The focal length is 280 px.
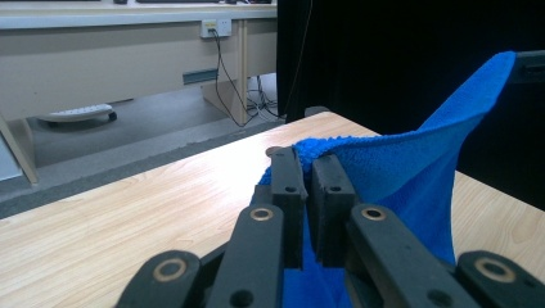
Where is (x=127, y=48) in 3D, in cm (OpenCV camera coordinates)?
(-67.5, -49.4, 128.8)

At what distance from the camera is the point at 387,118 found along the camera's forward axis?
1437 millimetres

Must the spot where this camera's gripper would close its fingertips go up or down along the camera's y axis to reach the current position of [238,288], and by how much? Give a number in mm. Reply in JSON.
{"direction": "down", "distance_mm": 16}

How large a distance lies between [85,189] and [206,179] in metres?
1.093

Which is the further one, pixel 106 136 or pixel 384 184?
pixel 106 136

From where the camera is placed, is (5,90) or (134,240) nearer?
(134,240)

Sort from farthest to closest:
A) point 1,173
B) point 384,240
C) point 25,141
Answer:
point 25,141 > point 1,173 > point 384,240

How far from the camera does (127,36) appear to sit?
4.150 feet

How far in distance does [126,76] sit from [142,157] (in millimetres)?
425

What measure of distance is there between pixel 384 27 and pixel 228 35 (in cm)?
81.7

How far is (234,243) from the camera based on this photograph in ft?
0.198

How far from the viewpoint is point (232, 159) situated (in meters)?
0.535

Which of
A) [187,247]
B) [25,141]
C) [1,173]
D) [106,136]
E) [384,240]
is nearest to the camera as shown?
[384,240]

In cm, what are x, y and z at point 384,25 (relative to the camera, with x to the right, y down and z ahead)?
(51.6, -59.7, 128.1)

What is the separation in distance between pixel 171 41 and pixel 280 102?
2.290ft

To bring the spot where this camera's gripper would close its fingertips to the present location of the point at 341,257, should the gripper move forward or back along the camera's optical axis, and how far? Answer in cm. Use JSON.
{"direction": "back", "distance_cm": 3.3}

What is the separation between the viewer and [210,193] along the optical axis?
453 mm

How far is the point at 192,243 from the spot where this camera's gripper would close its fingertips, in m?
0.301

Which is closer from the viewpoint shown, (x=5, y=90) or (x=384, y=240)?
(x=384, y=240)

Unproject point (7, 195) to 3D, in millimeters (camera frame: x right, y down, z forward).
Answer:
(-1162, 182, 1210)

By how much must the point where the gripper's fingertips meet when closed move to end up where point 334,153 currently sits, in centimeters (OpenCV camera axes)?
(1.7, -0.8, 0.7)

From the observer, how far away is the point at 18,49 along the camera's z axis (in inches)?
42.14

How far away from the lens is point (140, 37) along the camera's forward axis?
130.0 centimetres

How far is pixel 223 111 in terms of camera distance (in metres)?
2.026

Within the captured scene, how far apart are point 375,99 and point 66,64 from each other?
57.04 inches

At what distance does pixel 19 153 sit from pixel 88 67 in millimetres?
473

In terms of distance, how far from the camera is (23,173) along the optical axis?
1.246 m
